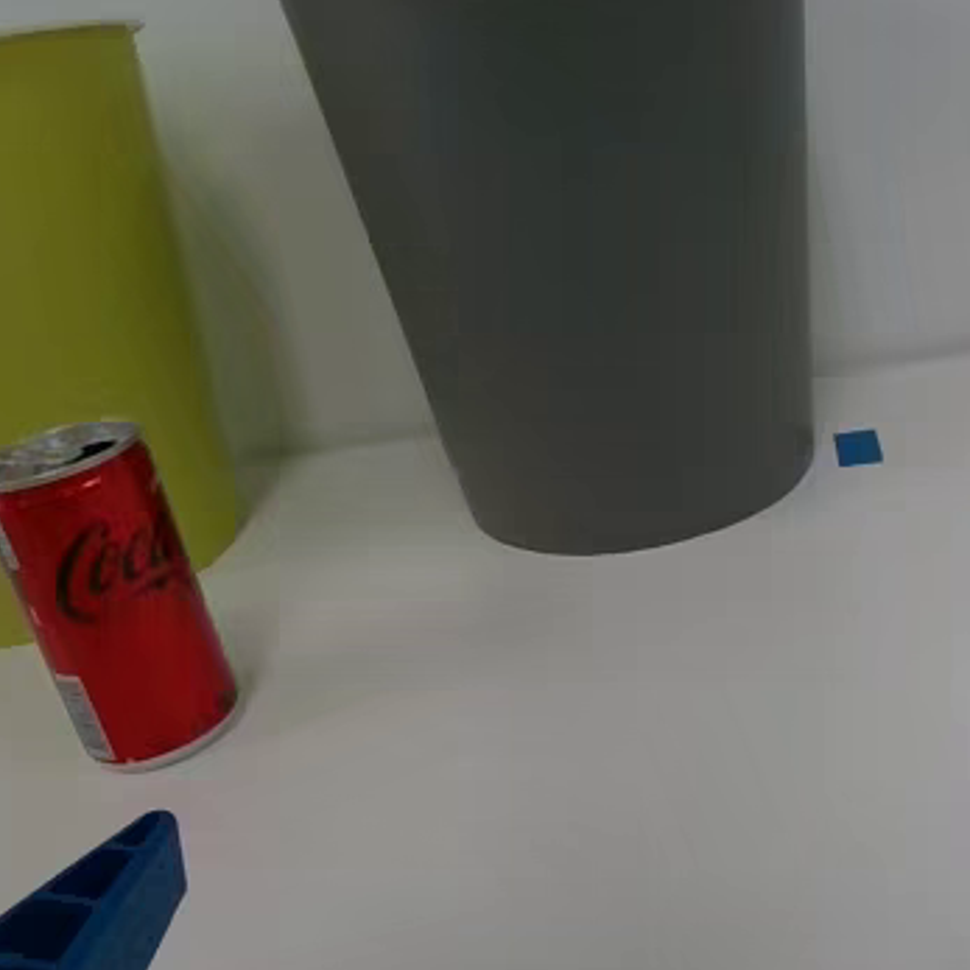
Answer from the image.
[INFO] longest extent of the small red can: 0.112 meters.
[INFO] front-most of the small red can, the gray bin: The small red can.
